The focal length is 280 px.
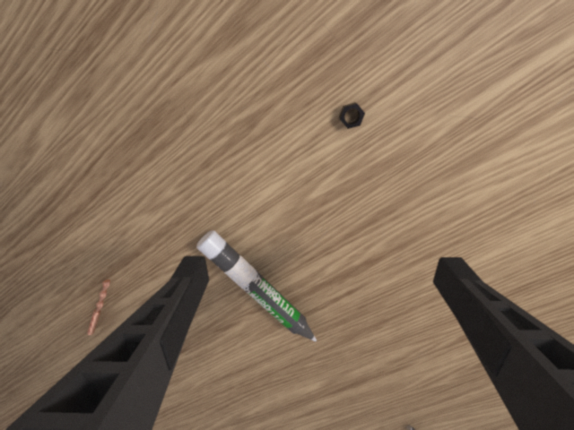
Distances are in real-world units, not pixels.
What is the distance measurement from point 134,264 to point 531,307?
0.332 metres

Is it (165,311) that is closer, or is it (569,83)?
(165,311)

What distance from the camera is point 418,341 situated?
0.260m

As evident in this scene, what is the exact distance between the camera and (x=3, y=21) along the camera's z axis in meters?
0.154

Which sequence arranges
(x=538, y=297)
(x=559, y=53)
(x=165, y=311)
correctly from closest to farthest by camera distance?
(x=165, y=311), (x=559, y=53), (x=538, y=297)

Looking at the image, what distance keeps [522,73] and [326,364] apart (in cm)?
27.4

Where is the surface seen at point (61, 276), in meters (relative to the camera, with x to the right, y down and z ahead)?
(-0.191, 0.052, 0.238)

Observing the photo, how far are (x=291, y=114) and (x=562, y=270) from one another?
239mm

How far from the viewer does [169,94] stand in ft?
0.552

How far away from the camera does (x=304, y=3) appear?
14.5cm

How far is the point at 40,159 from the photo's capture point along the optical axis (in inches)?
7.49

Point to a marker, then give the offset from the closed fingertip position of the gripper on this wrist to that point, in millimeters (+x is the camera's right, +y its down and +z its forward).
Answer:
[254,283], offset (-39, 29, 92)

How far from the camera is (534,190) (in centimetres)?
18.8

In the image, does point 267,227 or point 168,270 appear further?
point 168,270

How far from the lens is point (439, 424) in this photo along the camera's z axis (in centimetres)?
32.3

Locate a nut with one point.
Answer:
(357, 120)

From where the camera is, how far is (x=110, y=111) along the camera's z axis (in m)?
0.174

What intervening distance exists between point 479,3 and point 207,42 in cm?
14.3

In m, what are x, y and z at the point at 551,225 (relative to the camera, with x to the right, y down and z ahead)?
(0.188, 0.007, 0.200)
